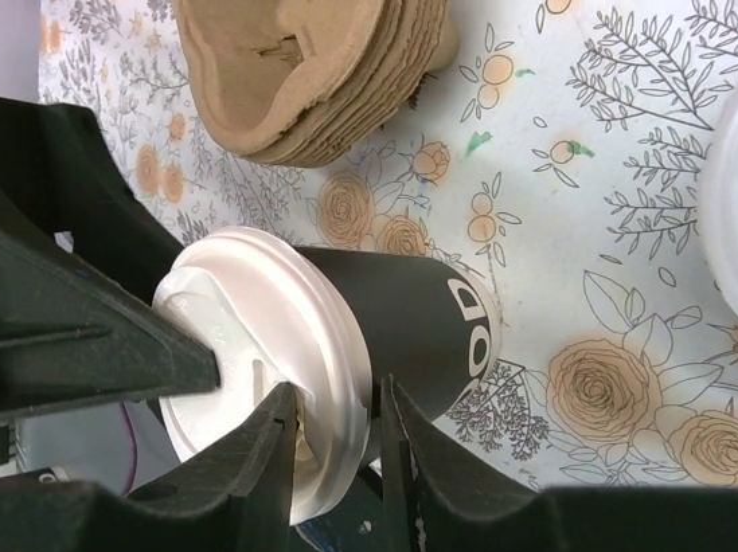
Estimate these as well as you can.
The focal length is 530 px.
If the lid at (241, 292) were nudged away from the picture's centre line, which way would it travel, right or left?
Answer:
Left.
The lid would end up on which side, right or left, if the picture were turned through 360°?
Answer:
Left.
